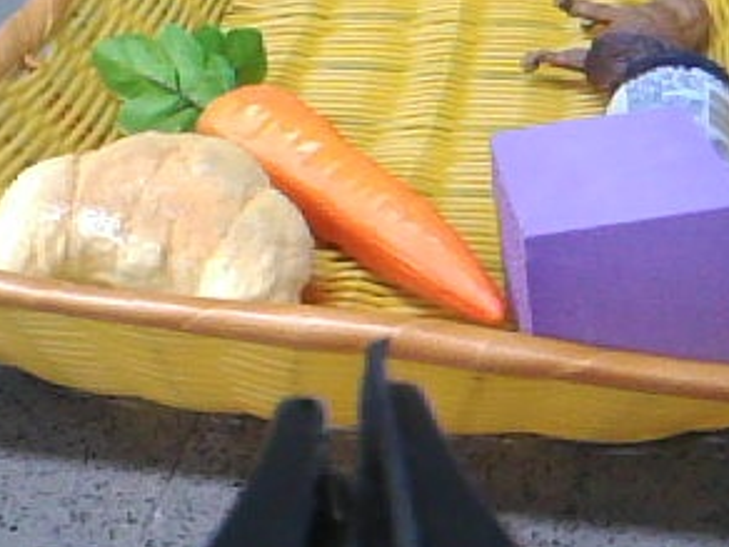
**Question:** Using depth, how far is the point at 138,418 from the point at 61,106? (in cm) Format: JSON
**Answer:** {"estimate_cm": 14}

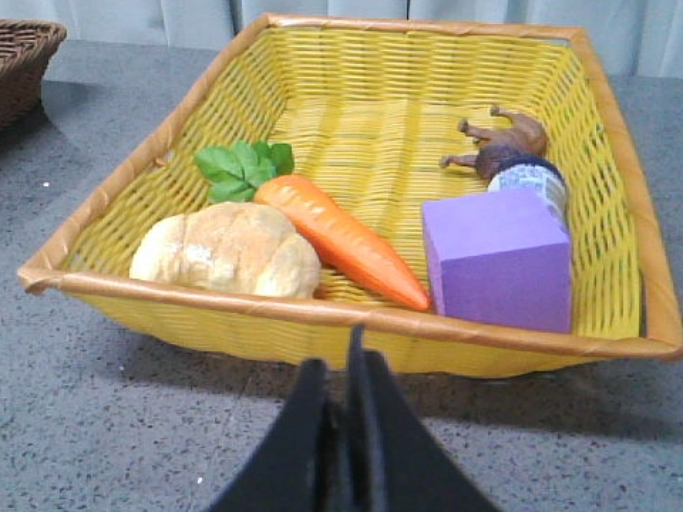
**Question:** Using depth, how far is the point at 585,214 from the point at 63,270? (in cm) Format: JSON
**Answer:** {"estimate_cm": 29}

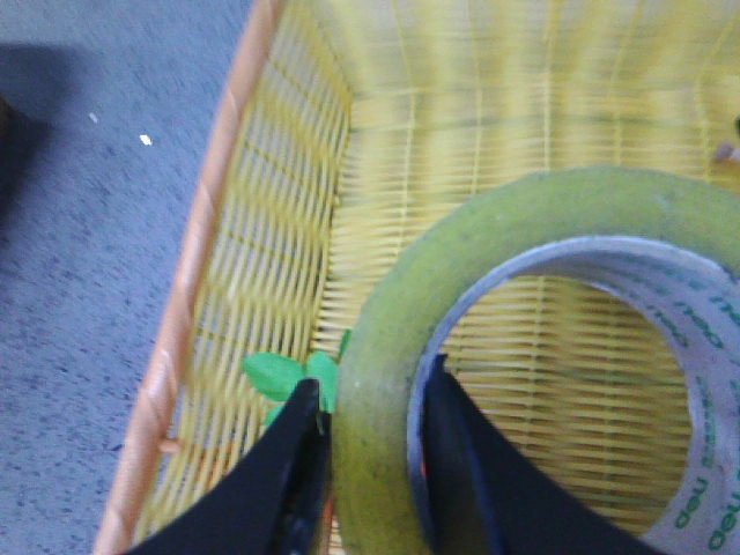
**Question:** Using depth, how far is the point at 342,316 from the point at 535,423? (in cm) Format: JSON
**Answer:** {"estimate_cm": 10}

